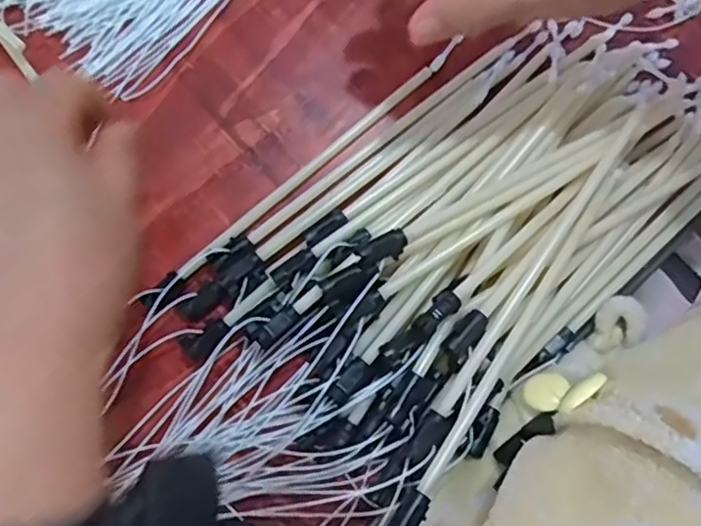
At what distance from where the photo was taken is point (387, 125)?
0.361 meters

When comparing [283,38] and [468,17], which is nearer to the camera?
[468,17]

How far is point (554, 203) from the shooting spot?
0.321 metres

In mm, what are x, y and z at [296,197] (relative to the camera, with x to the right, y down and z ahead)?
(-29, -35, 350)

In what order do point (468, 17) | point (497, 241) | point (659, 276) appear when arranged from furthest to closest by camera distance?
1. point (659, 276)
2. point (497, 241)
3. point (468, 17)

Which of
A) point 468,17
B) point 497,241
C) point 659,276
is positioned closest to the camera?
point 468,17

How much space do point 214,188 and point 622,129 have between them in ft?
0.694

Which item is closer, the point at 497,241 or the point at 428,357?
the point at 428,357

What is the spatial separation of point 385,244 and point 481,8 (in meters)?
0.108

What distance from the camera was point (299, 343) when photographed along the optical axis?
320 mm

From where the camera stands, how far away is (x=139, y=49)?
14.27 inches

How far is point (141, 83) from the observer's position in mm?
360

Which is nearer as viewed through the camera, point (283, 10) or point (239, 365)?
point (239, 365)

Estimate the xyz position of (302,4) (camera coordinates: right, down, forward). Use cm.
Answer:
(-2.8, -14.9, 37.6)

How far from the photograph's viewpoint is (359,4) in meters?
0.374

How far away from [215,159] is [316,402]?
0.143 m

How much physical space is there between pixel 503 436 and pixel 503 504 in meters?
0.099

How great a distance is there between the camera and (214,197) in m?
0.348

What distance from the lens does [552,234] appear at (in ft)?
1.042

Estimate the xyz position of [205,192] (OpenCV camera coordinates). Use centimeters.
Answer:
(-7.8, -3.8, 34.8)

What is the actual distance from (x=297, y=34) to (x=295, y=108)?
44mm

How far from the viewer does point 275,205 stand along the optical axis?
34.7 cm

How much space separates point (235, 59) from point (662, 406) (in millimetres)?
279
